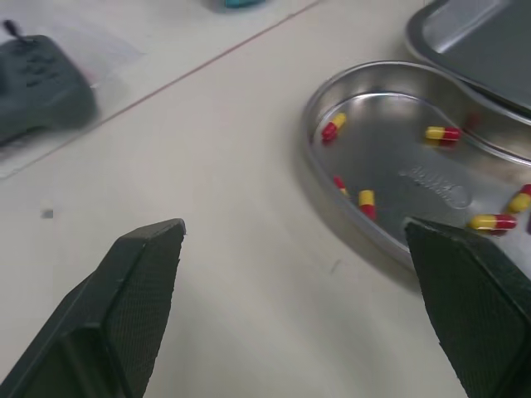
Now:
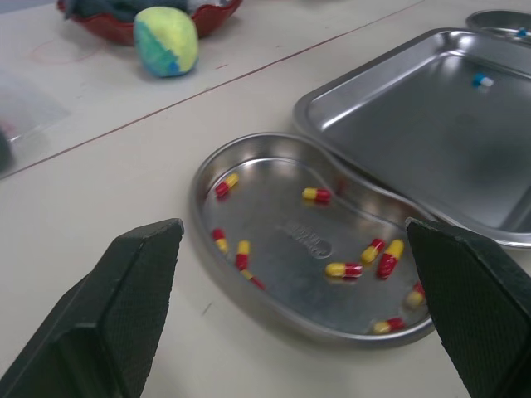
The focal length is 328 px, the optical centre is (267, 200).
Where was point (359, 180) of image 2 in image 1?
[506, 114]
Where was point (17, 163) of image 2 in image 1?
[102, 112]
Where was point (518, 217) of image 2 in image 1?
out of view
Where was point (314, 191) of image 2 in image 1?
[441, 130]
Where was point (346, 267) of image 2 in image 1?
[497, 220]
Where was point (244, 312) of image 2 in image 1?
[381, 270]
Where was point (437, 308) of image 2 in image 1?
on the gripper
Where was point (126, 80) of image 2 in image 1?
[196, 13]
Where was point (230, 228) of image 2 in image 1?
[346, 175]
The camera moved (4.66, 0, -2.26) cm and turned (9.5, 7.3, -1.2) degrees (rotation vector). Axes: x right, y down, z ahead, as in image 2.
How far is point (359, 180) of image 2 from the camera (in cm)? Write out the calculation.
Match in image 1: (506, 114)
Lens distortion: small
Without the rotation = (506, 114) rotated by (-9.5, -7.3, 1.2) degrees = (443, 179)
Disparity in x = 443 − 359 = 84 px
Pixels from centre = 443 − 267 = 176 px
Depth = (focal length × move right − pixels from centre × move ahead) ÷ disparity = (328 × 4.66 − 176 × (-2.26)) ÷ 84 = (1528.48 − (-397.76)) ÷ 84 = 1926.24 ÷ 84 = 22.9 cm
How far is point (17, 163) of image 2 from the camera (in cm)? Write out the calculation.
Match in image 1: (102, 112)
Lens distortion: too large to triangulate
Depth by eye ≈ 26.5 cm
